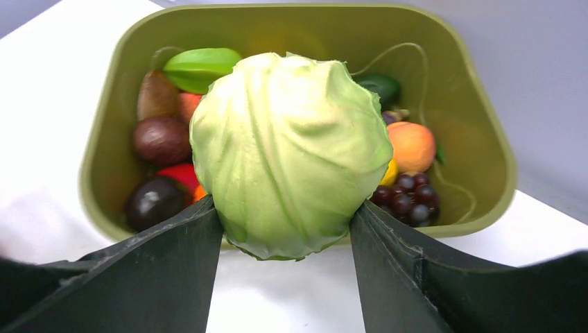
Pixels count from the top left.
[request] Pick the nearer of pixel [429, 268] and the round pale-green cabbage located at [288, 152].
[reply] pixel [429, 268]
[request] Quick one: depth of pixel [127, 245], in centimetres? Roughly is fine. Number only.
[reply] 8
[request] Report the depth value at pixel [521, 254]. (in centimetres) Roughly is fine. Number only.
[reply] 40
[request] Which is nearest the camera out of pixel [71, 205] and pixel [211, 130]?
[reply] pixel [211, 130]
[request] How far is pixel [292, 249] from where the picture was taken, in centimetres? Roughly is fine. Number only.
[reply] 12
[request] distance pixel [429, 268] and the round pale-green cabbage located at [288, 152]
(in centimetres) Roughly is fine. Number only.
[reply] 6
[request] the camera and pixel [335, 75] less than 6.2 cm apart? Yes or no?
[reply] No.
